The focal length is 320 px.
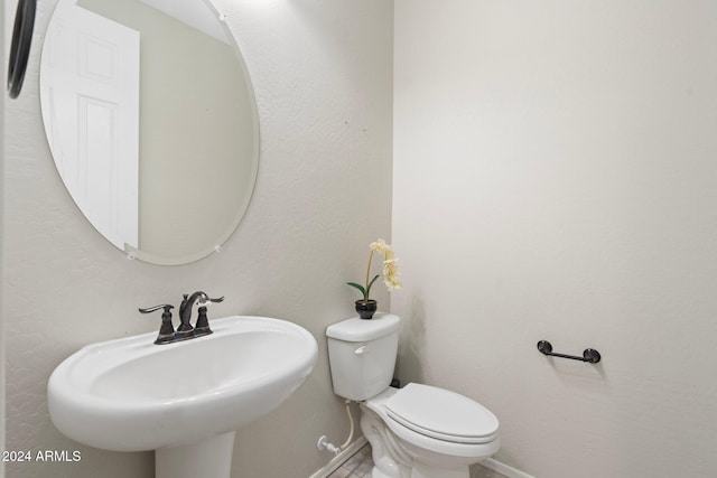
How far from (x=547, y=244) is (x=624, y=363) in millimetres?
494

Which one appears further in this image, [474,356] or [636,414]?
[474,356]

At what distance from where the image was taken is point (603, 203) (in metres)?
1.22

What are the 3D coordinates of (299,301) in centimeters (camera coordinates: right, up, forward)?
(-23, -25, 129)

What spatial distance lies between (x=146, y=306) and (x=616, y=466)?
1.70 meters

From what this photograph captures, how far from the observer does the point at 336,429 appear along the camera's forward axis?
1.46 m

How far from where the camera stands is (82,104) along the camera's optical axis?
0.80 m

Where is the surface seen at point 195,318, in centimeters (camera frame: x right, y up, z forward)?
(-49, -24, 98)

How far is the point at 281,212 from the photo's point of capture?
1.23 m

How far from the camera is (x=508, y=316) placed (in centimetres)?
143

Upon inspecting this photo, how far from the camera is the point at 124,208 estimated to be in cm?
87

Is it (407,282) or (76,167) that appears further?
(407,282)

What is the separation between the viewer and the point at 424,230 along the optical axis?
1680mm

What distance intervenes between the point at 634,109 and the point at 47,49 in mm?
1755

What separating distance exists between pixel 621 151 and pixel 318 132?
1.15 m

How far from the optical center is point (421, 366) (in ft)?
5.56

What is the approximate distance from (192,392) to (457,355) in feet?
3.85

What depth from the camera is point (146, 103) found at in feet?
2.99

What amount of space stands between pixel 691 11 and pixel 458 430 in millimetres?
1604

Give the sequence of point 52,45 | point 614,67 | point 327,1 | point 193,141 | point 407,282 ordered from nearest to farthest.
point 52,45 < point 193,141 < point 614,67 < point 327,1 < point 407,282

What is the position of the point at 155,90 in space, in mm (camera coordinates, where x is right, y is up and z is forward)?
(-580, 425, 926)

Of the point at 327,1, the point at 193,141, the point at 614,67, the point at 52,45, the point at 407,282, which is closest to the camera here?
the point at 52,45

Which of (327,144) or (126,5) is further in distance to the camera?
(327,144)
